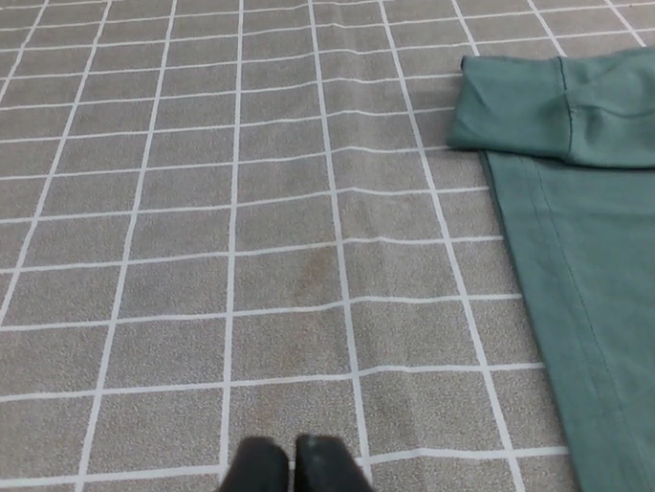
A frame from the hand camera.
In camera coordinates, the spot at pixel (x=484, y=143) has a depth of 16.9 inches.
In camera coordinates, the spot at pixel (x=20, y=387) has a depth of 12.2 inches.
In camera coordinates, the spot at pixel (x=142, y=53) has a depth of 21.4 inches.
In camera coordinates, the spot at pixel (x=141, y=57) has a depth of 21.1 inches.
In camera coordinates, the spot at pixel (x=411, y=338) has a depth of 12.9 inches.
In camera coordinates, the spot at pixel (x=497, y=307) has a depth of 13.4 inches.
